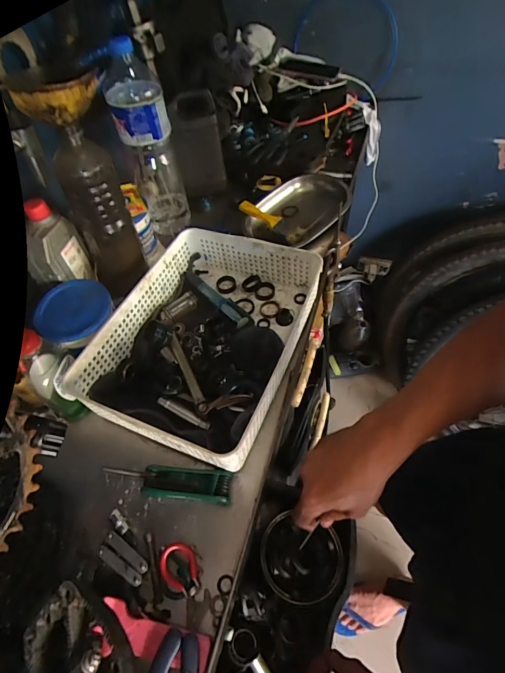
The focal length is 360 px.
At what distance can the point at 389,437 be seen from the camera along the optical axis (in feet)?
1.193

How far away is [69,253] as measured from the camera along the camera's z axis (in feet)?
1.781

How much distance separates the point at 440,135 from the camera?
958 mm

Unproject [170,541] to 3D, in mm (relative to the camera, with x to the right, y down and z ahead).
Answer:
(-93, 233, 411)

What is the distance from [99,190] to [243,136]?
46.5 cm

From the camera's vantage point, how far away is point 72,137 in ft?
1.475

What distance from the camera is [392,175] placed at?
1.043 meters

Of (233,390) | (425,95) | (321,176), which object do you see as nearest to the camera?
(233,390)

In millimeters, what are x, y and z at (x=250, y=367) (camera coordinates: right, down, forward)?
(-2, 42, 499)

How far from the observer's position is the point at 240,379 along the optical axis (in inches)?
19.24

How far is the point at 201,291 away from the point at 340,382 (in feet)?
3.169

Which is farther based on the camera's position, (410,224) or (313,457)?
(410,224)

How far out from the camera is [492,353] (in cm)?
34.3

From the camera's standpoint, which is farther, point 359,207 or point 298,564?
point 359,207

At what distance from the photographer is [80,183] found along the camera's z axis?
0.470 metres

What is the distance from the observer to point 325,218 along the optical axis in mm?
711

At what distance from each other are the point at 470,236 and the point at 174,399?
3.212ft

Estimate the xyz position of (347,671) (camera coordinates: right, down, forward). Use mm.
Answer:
(90, 316, 343)

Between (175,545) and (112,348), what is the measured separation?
10.48 inches

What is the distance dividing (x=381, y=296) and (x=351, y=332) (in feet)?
0.714

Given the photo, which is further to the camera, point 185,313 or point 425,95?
point 425,95

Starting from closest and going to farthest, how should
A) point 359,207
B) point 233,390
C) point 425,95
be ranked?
point 233,390, point 425,95, point 359,207

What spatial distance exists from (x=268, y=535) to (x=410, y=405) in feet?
0.862
